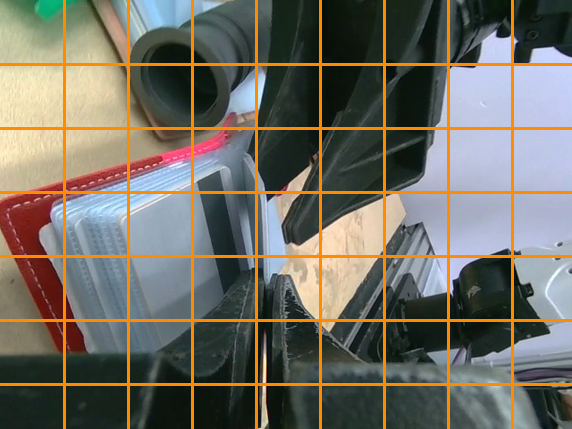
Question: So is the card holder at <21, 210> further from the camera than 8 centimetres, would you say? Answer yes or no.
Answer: Yes

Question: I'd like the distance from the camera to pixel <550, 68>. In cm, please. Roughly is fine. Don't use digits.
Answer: Fifty-six centimetres

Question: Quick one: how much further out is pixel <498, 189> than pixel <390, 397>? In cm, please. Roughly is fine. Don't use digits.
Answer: Sixty-one centimetres

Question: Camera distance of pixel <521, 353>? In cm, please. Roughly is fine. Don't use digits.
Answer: Sixty-nine centimetres

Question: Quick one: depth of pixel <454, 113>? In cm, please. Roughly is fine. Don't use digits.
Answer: Sixty-four centimetres

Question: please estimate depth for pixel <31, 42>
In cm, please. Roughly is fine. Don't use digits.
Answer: Nineteen centimetres

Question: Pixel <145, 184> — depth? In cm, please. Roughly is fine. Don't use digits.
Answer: Fifteen centimetres

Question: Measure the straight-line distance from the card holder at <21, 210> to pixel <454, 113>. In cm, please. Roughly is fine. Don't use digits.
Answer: Sixty-five centimetres

